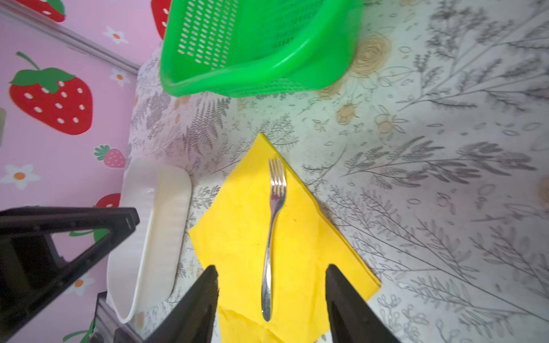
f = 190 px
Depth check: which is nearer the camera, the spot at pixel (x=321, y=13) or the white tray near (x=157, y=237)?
The spot at pixel (x=321, y=13)
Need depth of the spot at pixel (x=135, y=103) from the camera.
0.665 metres
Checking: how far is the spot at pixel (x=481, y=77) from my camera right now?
0.135 metres
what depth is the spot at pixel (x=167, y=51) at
0.261 metres
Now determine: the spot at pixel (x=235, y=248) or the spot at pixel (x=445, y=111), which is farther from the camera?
The spot at pixel (x=235, y=248)
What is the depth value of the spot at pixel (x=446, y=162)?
0.139 metres
